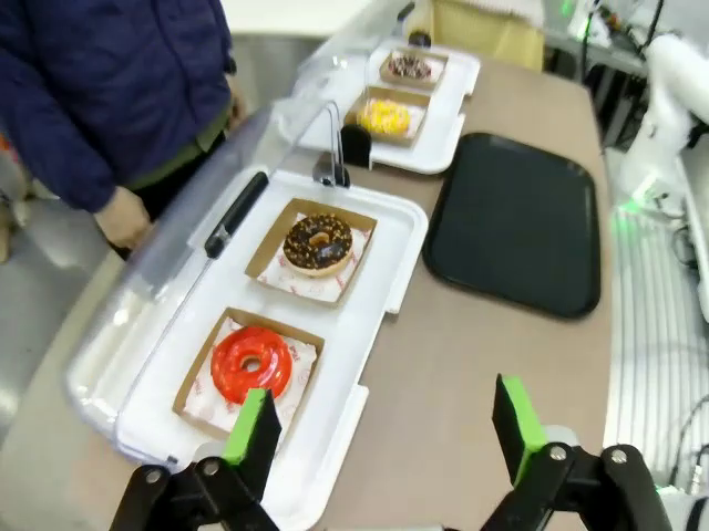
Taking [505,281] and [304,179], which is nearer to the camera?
[505,281]

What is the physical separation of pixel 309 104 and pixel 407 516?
0.464m

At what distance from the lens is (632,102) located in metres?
1.470

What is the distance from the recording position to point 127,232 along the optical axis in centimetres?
65.4

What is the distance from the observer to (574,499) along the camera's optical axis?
0.281 ft

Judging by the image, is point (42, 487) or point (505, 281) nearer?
point (505, 281)

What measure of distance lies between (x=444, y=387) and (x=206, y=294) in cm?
32.5

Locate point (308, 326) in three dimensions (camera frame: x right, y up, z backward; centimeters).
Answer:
(-5.5, -6.7, -48.2)

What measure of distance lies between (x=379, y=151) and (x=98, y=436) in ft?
1.945

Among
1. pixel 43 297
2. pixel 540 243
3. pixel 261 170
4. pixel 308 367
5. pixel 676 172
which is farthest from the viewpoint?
pixel 43 297

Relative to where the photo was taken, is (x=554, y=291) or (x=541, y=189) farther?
(x=541, y=189)

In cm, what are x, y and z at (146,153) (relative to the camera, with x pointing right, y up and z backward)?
(-36.7, 20.9, -62.4)

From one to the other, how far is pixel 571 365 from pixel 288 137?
1.418 ft

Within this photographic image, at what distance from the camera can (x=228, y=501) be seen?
8.0 cm

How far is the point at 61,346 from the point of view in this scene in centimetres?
136.2

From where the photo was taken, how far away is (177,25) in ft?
1.738

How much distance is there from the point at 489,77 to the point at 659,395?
0.768 m

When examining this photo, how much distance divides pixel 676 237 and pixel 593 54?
0.738 meters

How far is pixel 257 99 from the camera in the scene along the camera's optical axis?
4.321 feet

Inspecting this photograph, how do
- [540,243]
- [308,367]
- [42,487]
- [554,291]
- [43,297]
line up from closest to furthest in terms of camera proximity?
[308,367]
[554,291]
[540,243]
[42,487]
[43,297]

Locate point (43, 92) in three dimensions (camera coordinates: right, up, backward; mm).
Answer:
(-458, 264, -421)

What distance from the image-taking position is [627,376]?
551 mm

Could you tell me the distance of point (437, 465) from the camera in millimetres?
389
